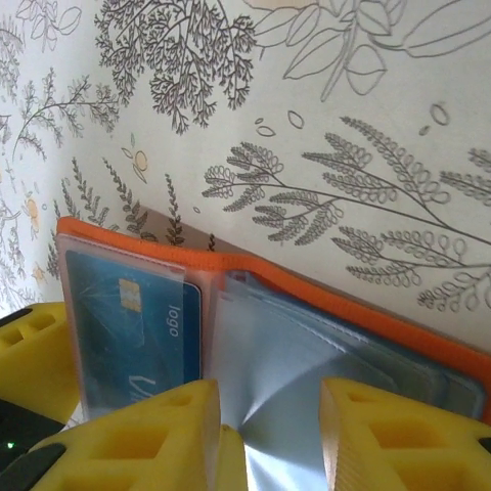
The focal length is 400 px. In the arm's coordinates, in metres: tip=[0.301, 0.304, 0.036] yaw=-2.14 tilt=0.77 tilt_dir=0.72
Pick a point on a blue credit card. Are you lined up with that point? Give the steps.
Blue credit card: at (135, 316)
Where the gripper would land if lowered straight down: (309, 370)
Offset right in the image ≈ -0.058 m
Offset up in the image ≈ 0.004 m
Image right, in the arm's axes = (cos(yaw), sin(yaw)) = (cos(-2.14), sin(-2.14)) = (-0.539, -0.842)
Image up, in the arm's axes = (-sin(yaw), cos(yaw)) = (0.842, -0.539)
Move = offset right · image right + offset up · image up = -0.058 · (-0.539, -0.842) + 0.004 · (0.842, -0.539) = (0.035, 0.047) m
New position = tip + move = (0.301, 0.304) + (0.035, 0.047) = (0.336, 0.351) m
Distance to move = √(0.035² + 0.047²) = 0.059 m
Lined up (within 0.02 m)? 0.059 ≥ 0.02, so no
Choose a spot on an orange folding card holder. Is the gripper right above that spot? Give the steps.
Orange folding card holder: at (458, 357)
Where the gripper would land if lowered straight down: (309, 370)
Offset right in the image ≈ 0.034 m
Offset up in the image ≈ 0.014 m
Image right, in the arm's axes = (cos(yaw), sin(yaw)) = (cos(-2.14), sin(-2.14)) = (-0.539, -0.842)
Image up, in the arm's axes = (-sin(yaw), cos(yaw)) = (0.842, -0.539)
Move = offset right · image right + offset up · image up = 0.034 · (-0.539, -0.842) + 0.014 · (0.842, -0.539) = (-0.007, -0.036) m
New position = tip + move = (0.301, 0.304) + (-0.007, -0.036) = (0.294, 0.268) m
Distance to move = √((-0.007)² + (-0.036)²) = 0.037 m
Lined up (within 0.02 m)? 0.037 ≥ 0.02, so no
